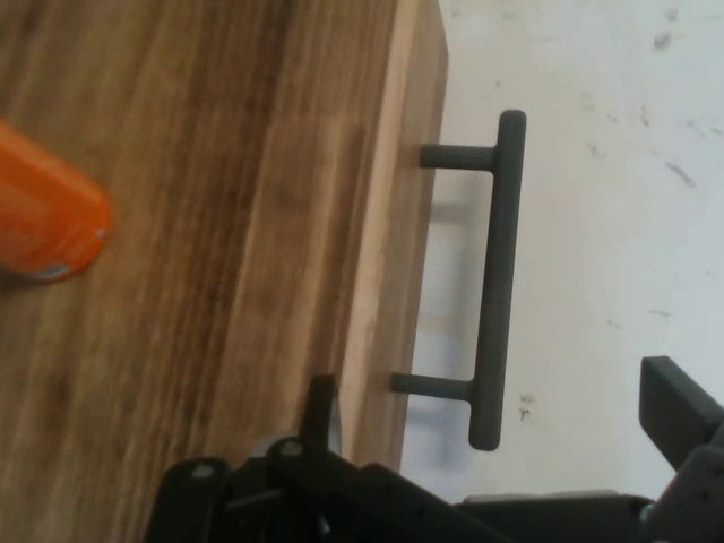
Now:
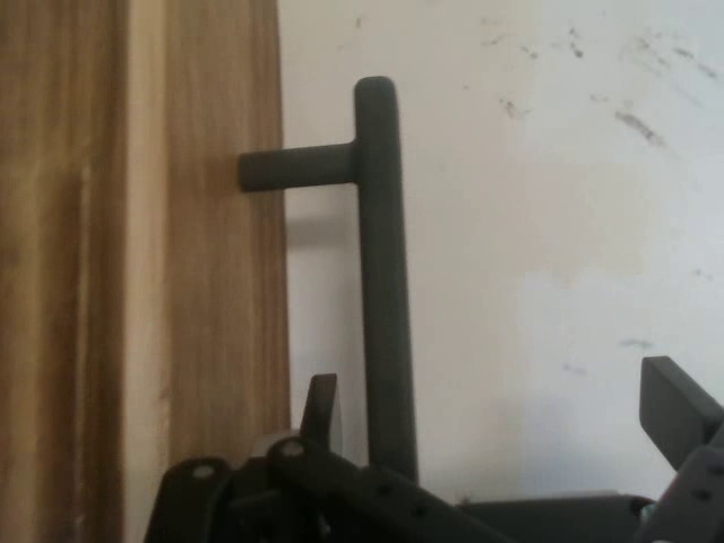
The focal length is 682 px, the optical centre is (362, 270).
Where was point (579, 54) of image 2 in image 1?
[646, 123]
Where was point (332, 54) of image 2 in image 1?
[477, 101]
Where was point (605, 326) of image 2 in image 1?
[639, 299]
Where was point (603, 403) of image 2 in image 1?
[630, 348]
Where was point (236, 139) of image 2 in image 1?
[422, 135]
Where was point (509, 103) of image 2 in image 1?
[594, 148]
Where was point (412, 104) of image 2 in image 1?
[527, 140]
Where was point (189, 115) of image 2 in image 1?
[411, 111]
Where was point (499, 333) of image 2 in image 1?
[565, 294]
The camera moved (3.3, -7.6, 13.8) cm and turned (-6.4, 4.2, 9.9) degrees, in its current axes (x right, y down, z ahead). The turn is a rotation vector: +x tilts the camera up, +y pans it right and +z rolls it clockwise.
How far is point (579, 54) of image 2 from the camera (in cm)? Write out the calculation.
Match in image 1: (646, 123)
Lens distortion: small
Corrected for the turn = (646, 123) rotated by (6.4, -4.2, -9.9) degrees = (562, 3)
Disparity in y = 3 - 54 = -51 px
Pixels from centre = 3 - 270 = -267 px
Depth = (focal length * move down - pixels from centre * move ahead) / disparity = (682 * (-7.6) - (-267) * 13.8) / (-51) = (-5183.2 - (-3684.6)) / (-51) = -1498.6 / (-51) = 29.4 cm
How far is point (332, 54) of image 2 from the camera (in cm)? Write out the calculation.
Match in image 1: (477, 101)
Lens distortion: small
Corrected for the turn = (477, 101) rotated by (6.4, -4.2, -9.9) degrees = (391, 6)
Disparity in x = 391 - 332 = 59 px
Pixels from centre = 391 - 362 = 29 px
Depth = (focal length * move right - pixels from centre * move ahead) / disparity = (682 * 3.3 - 29 * 13.8) / 59 = (2250.6 - 400.2) / 59 = 1850.4 / 59 = 31.4 cm
